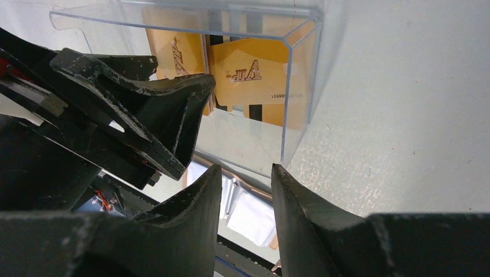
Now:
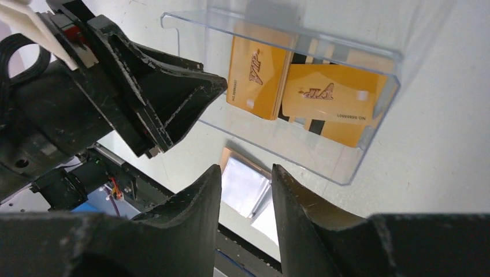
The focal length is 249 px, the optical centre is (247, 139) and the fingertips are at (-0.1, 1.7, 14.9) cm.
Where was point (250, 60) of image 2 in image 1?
[171, 51]
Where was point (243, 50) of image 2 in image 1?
[161, 42]
